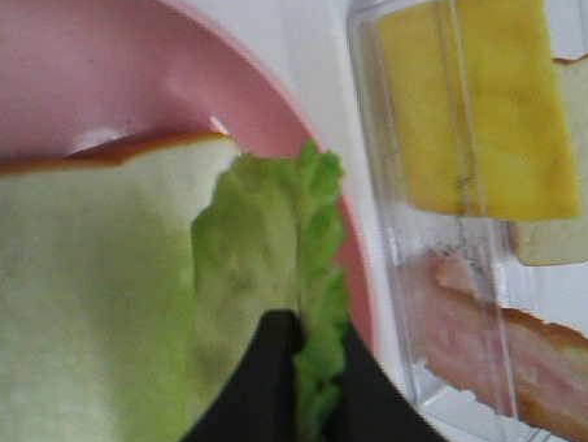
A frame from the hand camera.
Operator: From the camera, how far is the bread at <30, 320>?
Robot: 14.0 cm
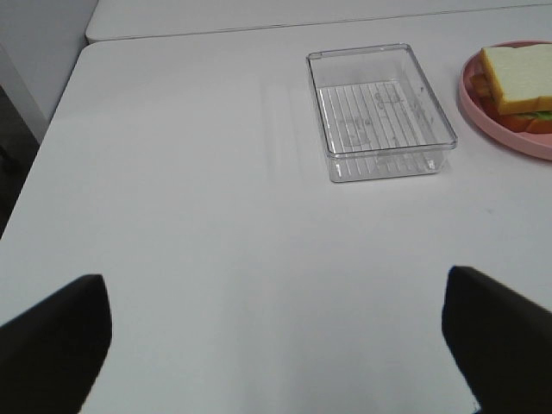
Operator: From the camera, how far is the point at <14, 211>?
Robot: 46.8 cm
